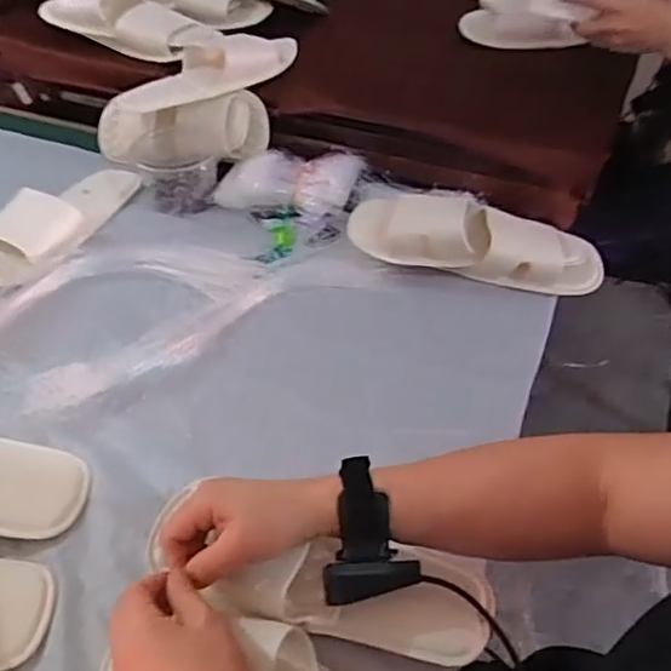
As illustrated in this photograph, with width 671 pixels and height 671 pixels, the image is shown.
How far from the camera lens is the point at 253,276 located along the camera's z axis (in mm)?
811

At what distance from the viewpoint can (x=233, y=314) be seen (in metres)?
0.769

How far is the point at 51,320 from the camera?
745 mm

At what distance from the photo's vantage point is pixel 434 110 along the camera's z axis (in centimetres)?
108.1

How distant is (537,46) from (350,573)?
0.863 meters

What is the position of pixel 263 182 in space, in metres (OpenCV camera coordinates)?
(-0.094, -0.201, 0.906)

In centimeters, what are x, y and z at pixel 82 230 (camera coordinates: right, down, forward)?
(-31.5, -13.1, 86.3)

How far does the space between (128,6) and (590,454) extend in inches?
37.06

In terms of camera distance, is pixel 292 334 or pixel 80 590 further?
pixel 292 334

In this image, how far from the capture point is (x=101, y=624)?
54.1 cm

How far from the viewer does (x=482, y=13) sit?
1076 millimetres

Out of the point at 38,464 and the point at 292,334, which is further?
the point at 292,334

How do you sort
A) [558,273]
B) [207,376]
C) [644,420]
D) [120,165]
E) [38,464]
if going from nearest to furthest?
[38,464] < [207,376] < [558,273] < [120,165] < [644,420]

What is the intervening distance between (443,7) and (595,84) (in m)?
0.390

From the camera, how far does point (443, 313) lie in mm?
789

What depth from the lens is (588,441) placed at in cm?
48.8

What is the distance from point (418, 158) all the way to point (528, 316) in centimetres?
27.4

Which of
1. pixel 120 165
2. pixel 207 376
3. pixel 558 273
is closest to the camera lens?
pixel 207 376

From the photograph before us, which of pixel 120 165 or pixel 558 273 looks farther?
pixel 120 165

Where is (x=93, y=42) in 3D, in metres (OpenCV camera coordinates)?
(-0.376, -0.455, 1.076)

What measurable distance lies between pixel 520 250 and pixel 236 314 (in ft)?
1.075

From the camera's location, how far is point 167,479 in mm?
628

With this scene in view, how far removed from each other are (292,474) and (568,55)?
789 millimetres
